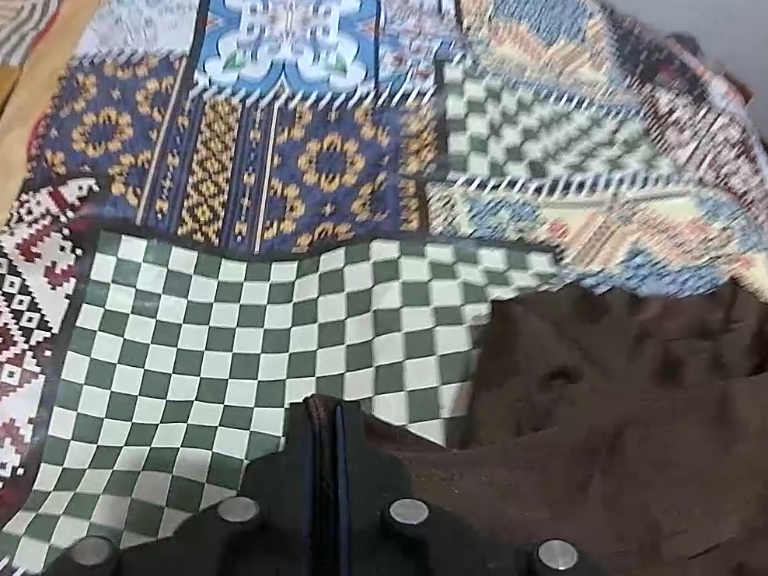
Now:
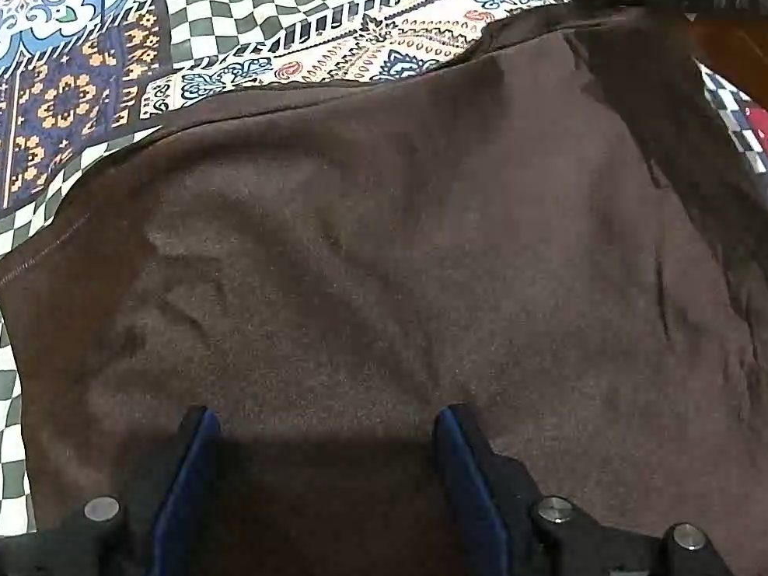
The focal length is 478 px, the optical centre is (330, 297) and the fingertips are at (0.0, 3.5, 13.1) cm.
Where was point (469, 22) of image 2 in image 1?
[694, 230]
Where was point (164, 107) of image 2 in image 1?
[453, 229]
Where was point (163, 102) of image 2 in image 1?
[451, 223]
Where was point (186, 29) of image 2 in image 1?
[464, 141]
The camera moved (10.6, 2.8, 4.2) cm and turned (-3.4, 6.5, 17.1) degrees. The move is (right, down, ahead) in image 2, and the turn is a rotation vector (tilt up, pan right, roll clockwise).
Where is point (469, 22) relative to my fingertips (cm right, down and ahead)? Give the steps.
In image 1: (694, 230)
Lens distortion: too large to triangulate
Estimated depth ≈ 21.9 cm
Right of the camera ≈ 7.5 cm
Down from the camera ≈ -14.8 cm
Offset = (right, down, depth) - fingertips = (7.5, -14.8, 21.9) - (0.0, 3.5, 13.1) = (7.5, -18.3, 8.8) cm
Between the fingers? no
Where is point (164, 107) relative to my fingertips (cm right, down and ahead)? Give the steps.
In image 1: (453, 229)
Lens distortion: too large to triangulate
Estimated depth ≈ 21.6 cm
Right of the camera ≈ -8.3 cm
Down from the camera ≈ -9.5 cm
Offset = (right, down, depth) - fingertips = (-8.3, -9.5, 21.6) - (0.0, 3.5, 13.1) = (-8.3, -13.0, 8.5) cm
Between the fingers? no
